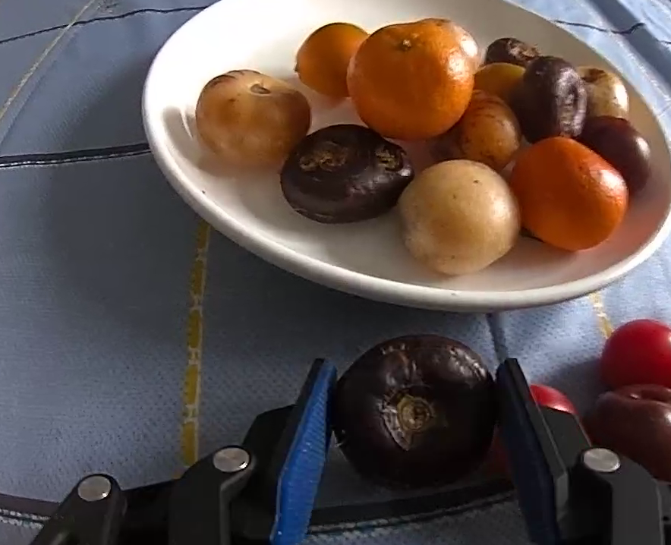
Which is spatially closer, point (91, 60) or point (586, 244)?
point (586, 244)

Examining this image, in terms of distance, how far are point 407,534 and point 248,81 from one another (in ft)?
0.55

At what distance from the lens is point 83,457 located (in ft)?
0.43

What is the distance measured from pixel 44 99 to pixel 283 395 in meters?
0.24

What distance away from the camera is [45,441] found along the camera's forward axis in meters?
0.13

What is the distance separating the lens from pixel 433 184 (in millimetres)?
149

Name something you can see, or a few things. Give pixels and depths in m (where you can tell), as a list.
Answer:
- dark purple round fruit (414, 417): 0.105 m
- white plate (239, 212)

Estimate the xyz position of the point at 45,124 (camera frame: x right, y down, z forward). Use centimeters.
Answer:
(-17.2, -8.1, 22.4)

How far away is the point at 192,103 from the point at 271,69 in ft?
0.20

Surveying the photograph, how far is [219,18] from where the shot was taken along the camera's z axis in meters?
0.22

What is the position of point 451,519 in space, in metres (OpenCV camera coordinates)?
(0.032, 0.076, 0.125)

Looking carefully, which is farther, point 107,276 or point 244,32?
point 244,32

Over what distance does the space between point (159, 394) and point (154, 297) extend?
0.125ft

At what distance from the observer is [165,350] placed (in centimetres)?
15.6

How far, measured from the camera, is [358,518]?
12.6 centimetres

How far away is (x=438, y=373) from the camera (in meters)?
0.11

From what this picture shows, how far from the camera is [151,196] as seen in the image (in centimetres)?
19.5

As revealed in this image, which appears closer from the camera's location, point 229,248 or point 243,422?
point 243,422
